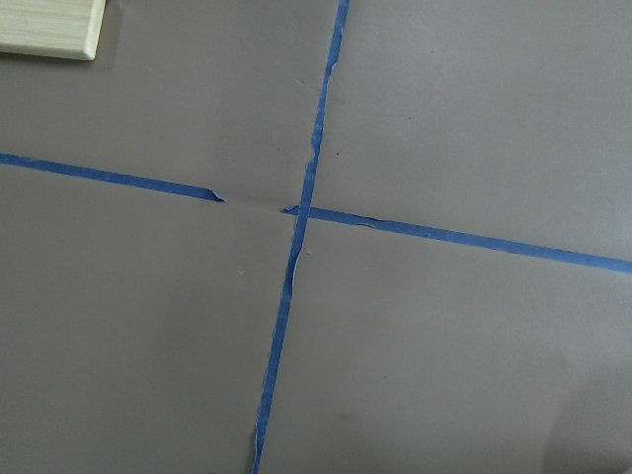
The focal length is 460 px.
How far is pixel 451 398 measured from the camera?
1.293 ft

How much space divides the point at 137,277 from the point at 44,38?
0.239 meters

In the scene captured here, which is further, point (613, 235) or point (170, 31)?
point (170, 31)

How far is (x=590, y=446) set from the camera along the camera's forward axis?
1.266 ft

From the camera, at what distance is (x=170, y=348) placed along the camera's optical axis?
1.335 feet

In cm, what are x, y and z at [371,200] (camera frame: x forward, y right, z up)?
(41.3, 4.9, 3.1)

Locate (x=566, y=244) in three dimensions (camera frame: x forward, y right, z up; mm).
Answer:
(403, 220, -8)

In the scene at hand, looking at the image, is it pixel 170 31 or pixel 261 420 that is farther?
pixel 170 31

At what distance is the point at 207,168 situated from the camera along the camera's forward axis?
42.1cm

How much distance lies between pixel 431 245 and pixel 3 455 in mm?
424

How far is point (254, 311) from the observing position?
1.336 ft

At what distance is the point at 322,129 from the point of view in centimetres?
42.0

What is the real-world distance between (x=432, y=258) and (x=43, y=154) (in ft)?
1.219

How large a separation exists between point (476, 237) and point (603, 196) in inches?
4.69

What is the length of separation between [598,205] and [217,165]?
34.4 centimetres

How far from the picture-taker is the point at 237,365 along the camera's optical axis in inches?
15.88

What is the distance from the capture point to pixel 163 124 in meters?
0.426

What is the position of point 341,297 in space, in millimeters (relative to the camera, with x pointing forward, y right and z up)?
(406, 21, -55)

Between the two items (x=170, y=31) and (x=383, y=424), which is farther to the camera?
(x=170, y=31)

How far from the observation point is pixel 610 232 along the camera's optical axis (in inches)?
15.83

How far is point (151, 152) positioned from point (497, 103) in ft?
1.053
